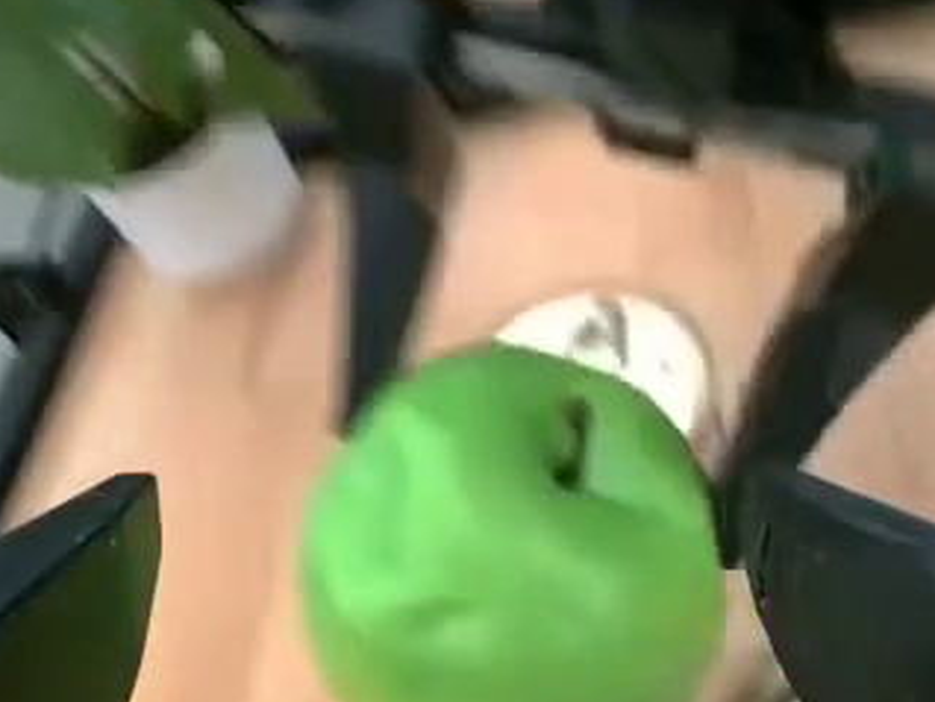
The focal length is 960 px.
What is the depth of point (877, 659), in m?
0.08
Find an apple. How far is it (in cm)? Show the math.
Location: (513, 562)
Edge pixels: (327, 472), (711, 663)
Span in the image = √((711 - 327)² + (663 - 472)²) = 429 px
Actual span ≈ 6.9 cm
Depth = focal length × actual span / span in the image = 960 × 6.9 / 429 = 15.4 cm
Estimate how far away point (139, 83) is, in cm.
35.3
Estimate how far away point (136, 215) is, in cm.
44.4
